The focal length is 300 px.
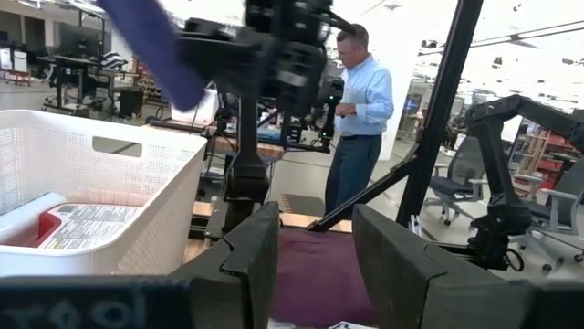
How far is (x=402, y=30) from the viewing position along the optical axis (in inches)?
174.66

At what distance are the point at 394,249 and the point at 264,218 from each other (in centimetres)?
3.8

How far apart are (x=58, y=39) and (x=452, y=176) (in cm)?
615.5

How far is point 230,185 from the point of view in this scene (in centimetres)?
58.0

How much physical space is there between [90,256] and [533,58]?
5971 millimetres

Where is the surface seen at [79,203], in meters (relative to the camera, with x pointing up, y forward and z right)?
(-0.059, 0.476, -0.349)

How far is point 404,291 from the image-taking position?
69mm

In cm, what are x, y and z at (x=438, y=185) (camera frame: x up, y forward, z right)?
(-24.2, 376.7, 184.8)

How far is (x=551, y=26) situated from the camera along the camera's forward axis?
13.761 ft

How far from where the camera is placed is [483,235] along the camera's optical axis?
0.729 m

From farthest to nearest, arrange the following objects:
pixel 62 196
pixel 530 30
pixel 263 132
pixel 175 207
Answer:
pixel 530 30 > pixel 263 132 > pixel 62 196 > pixel 175 207

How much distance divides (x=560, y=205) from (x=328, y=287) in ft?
10.779

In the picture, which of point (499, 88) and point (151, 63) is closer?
point (151, 63)

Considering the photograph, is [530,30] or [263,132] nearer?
[263,132]

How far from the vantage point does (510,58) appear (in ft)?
14.960

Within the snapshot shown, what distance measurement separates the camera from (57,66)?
439.1 centimetres

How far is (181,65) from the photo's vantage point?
0.254m
